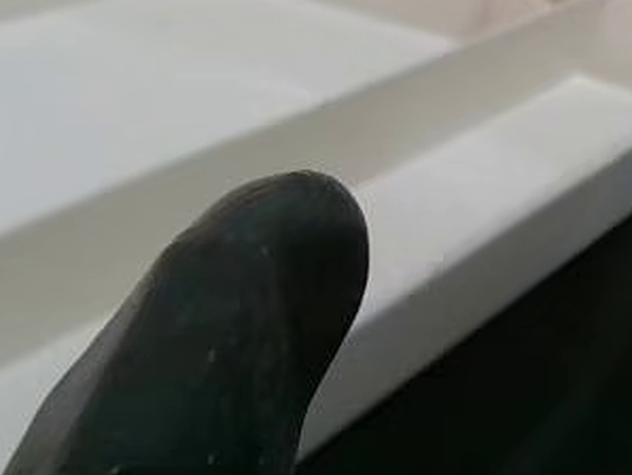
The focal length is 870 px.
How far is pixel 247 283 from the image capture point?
0.240ft

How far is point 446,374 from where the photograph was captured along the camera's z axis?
0.176 meters

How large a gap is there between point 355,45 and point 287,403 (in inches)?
7.58

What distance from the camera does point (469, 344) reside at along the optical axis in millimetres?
182

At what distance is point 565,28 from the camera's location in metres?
0.244

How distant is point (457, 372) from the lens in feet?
0.580

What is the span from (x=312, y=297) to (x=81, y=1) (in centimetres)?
19.8

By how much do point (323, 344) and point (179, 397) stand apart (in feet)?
0.089

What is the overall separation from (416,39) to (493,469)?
0.480 ft

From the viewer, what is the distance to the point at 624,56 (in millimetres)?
254

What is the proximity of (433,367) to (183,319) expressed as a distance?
0.115 m

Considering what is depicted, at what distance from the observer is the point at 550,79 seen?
0.247 metres

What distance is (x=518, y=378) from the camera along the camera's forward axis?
17.6cm

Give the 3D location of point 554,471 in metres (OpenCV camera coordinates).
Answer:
(0.045, 0.044, 0.162)

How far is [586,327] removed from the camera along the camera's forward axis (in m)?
0.187

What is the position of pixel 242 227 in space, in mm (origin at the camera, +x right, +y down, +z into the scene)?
(-6, -1, 80)

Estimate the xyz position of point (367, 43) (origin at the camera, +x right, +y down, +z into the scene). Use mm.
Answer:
(16, -59, 258)
